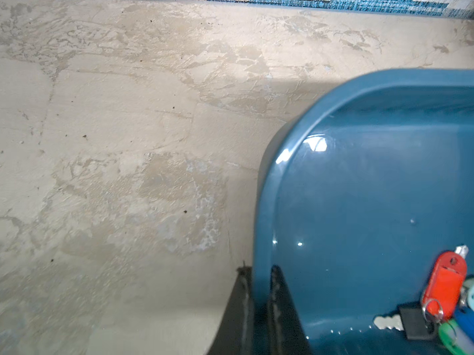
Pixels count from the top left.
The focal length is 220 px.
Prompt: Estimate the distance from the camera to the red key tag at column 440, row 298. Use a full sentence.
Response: The red key tag at column 440, row 298 is at a depth of 14.8cm.

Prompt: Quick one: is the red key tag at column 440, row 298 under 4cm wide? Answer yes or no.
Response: Yes

